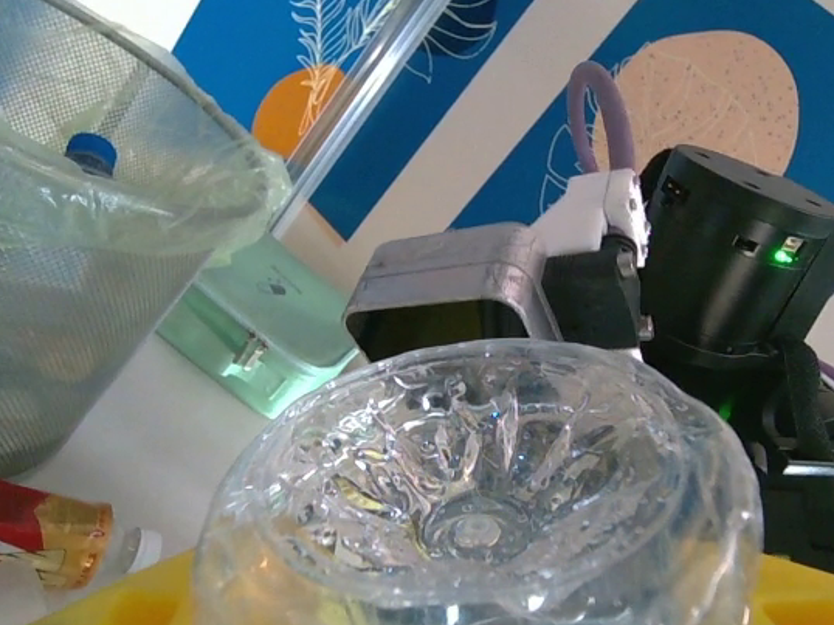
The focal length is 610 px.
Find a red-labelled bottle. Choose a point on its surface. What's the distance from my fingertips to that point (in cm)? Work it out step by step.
Where the fingertips would meet: pixel (494, 564), depth ≈ 9.4 cm
Red-labelled bottle: pixel (34, 526), depth ≈ 38.0 cm
Ahead = object depth - fingertip depth = 38.0 - 9.4 = 28.6 cm
Right of the fingertips ≈ -28.5 cm
Down from the fingertips ≈ 8.4 cm
Distance = √(ahead² + right² + down²) = √(28.6² + (-28.5)² + 8.4²) = 41.2 cm
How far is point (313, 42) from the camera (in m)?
0.776
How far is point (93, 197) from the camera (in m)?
0.290
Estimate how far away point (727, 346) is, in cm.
21.0
